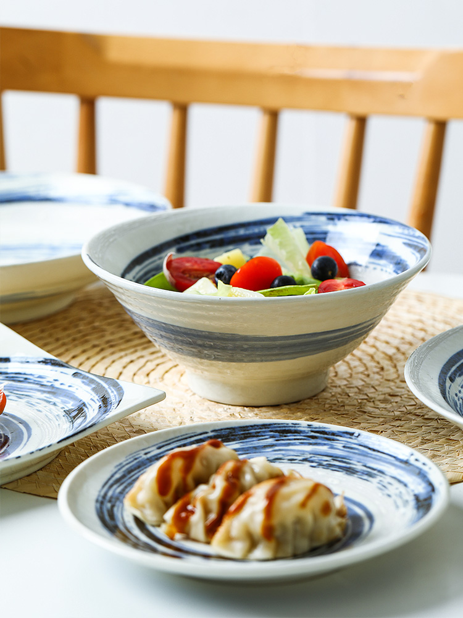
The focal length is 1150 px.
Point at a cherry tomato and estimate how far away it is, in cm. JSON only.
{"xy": [187, 270], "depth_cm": 79.7}
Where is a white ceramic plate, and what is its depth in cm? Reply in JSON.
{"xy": [305, 448], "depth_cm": 61.6}
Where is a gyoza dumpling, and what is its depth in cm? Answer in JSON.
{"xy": [281, 520], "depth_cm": 52.8}
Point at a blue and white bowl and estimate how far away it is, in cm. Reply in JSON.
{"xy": [257, 325], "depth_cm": 67.3}
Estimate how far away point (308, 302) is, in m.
0.660
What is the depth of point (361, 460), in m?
0.600
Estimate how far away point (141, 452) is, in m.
0.604
